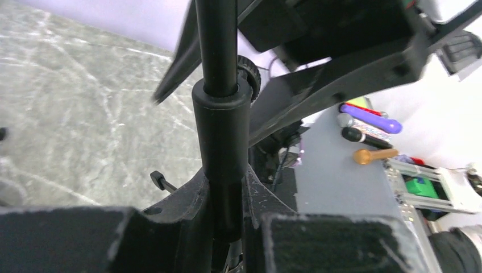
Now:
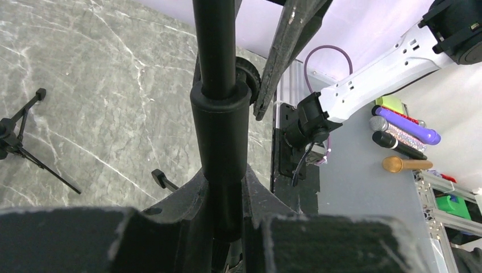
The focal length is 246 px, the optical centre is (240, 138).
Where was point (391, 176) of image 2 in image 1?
[362, 168]
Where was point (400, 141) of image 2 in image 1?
[366, 134]
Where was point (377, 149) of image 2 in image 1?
[347, 144]
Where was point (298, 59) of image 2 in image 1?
[263, 67]
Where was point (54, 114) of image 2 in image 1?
[19, 152]
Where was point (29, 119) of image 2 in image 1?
out of view
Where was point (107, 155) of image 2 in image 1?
[81, 187]
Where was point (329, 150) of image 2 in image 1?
[302, 151]
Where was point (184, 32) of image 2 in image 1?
[148, 53]
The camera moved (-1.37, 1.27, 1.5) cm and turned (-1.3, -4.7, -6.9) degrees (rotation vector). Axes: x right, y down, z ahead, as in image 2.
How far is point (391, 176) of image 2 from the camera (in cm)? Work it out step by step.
Same point in image 1: (362, 168)
Lens distortion: small
Corrected for the turn = (362, 168) rotated by (1.3, 4.7, 6.9) degrees = (383, 180)
Shift in x = 383 - 391 = -8 px, too small to triangulate
Estimated depth ~ 71.2 cm
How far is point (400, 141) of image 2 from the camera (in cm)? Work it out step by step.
Same point in image 1: (366, 134)
Lens distortion: small
Corrected for the turn = (366, 134) rotated by (1.3, 4.7, 6.9) degrees = (392, 145)
Shift in x = 392 - 400 = -8 px, too small to triangulate
Estimated depth ~ 74.6 cm
